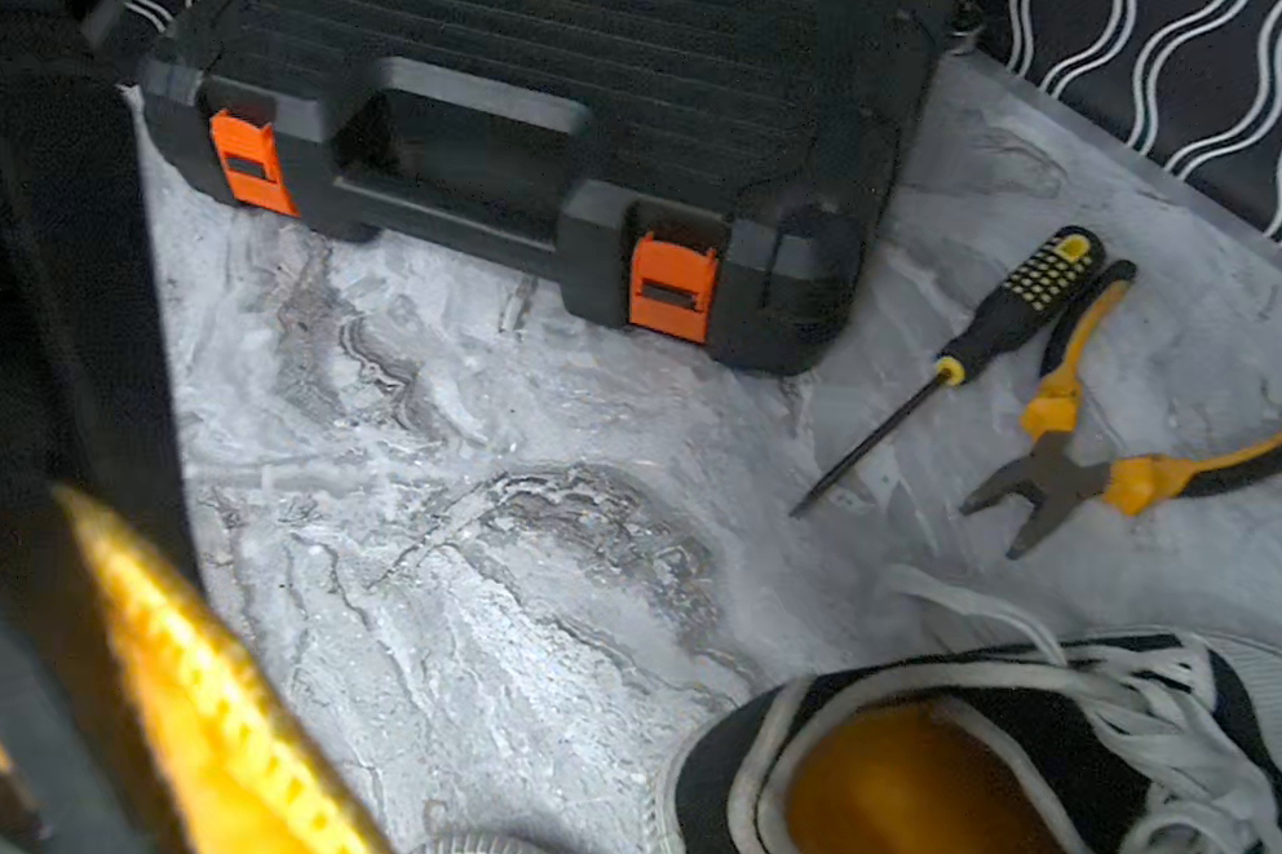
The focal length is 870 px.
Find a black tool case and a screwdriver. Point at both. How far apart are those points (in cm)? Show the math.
Black tool case: pixel (651, 133), depth ≈ 38.3 cm
Screwdriver: pixel (1048, 278), depth ≈ 39.3 cm
Offset across the image ≈ 19.0 cm
Depth offset = 39.3 - 38.3 = 1.0 cm
Straight-line distance = √(offset across the image² + depth offset²) = √(19.0² + 1.0²) = 19.0 cm
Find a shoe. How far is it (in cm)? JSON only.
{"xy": [1039, 784], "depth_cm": 26.1}
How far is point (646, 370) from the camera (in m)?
0.414
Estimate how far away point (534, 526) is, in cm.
38.0
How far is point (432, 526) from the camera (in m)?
0.384
